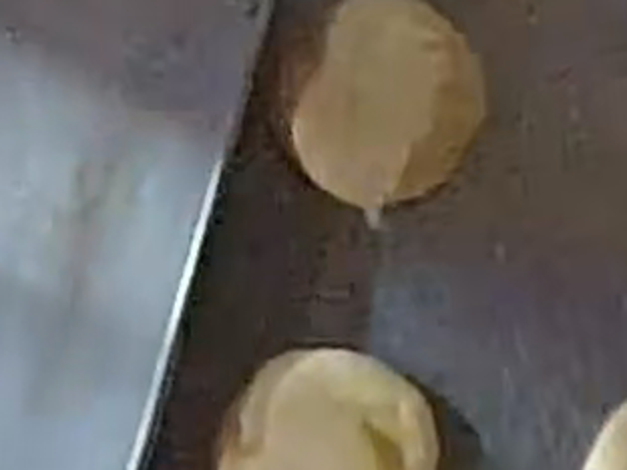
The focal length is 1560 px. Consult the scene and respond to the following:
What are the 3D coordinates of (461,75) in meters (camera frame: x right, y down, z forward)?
(0.049, -0.053, 0.521)

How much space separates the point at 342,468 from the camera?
0.517 metres

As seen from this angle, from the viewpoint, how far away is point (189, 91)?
0.540 m

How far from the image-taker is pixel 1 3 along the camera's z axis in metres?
0.548

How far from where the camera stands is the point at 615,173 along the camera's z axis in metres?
0.548

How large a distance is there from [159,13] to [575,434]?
0.203m

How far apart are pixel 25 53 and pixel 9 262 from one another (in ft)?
0.242

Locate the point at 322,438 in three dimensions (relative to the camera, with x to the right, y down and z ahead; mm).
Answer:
(3, 67, 519)

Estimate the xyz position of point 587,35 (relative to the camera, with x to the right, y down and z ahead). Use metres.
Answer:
(0.096, -0.070, 0.550)

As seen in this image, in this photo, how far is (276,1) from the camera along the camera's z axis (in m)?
0.534

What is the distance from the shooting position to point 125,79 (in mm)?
542

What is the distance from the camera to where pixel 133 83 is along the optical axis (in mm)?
542

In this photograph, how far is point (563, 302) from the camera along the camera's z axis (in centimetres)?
54.5

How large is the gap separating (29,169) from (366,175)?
0.117 metres

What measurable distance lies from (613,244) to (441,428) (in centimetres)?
8.8

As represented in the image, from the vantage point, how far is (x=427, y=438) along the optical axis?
52.1 centimetres
